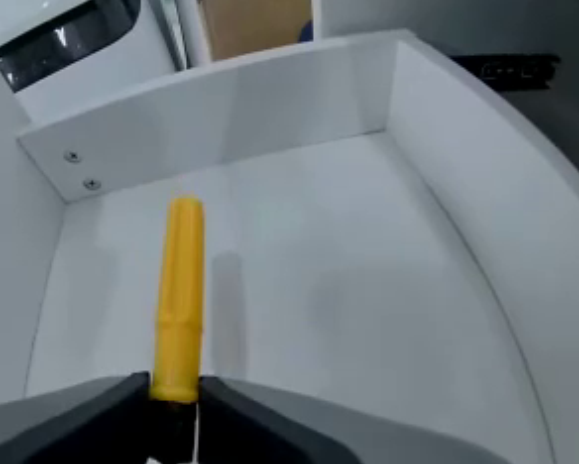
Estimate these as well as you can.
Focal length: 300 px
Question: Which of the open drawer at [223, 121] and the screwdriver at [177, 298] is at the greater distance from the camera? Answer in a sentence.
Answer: That's the open drawer.

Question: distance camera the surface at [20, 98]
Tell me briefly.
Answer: Looks like 0.384m.

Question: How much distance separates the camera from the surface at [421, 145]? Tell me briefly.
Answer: 0.217m or so.

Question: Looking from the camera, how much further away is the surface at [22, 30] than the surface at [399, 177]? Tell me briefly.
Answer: by 0.094m

